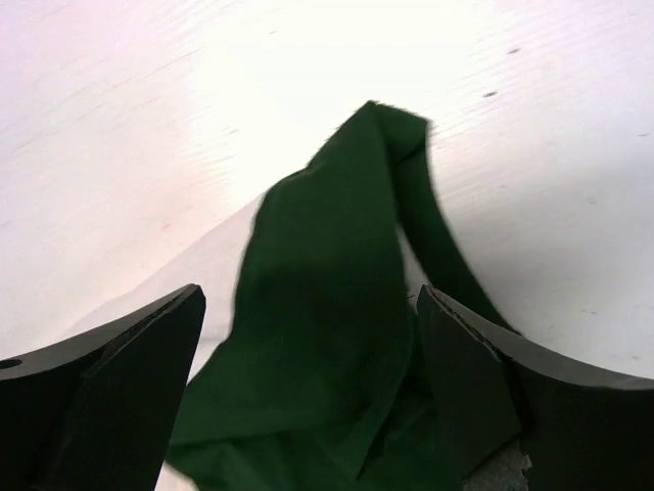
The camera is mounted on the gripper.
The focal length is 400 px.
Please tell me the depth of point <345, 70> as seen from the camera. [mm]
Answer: 211 millimeters
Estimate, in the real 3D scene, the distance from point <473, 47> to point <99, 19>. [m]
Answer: 0.215 meters
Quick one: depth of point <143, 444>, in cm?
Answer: 10.2 centimeters
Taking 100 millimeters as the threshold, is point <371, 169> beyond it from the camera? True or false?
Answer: True
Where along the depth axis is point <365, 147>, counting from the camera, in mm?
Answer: 208 millimeters
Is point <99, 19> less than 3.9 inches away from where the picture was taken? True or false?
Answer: False
